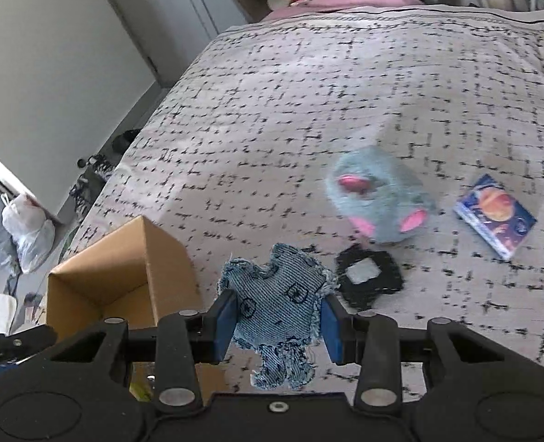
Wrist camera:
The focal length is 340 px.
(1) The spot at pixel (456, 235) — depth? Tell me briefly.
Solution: 0.282 metres from the camera.
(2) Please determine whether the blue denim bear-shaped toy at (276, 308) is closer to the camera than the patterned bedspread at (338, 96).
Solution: yes
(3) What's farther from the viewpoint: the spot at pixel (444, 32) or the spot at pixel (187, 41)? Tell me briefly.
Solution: The spot at pixel (187, 41) is more distant.
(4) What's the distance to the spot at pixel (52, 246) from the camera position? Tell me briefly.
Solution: Estimated at 1.257 metres.
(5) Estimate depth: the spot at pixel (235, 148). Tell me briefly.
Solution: The spot at pixel (235, 148) sits about 0.462 metres away.
